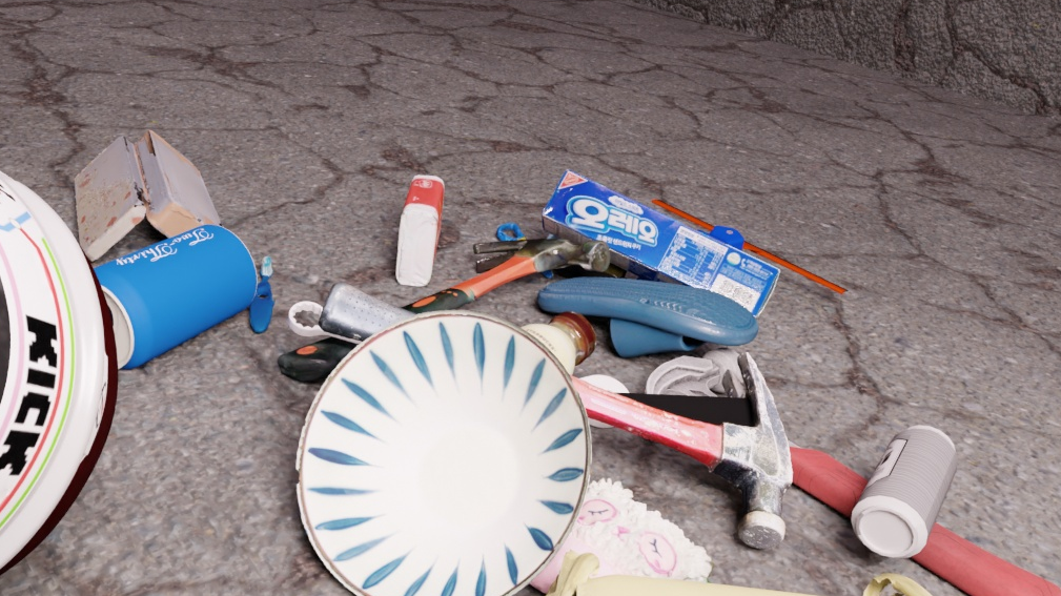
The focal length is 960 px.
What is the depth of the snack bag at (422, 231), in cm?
95.2
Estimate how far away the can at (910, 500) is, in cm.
62.3
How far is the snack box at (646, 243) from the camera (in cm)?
93.6
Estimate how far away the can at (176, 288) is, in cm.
75.2
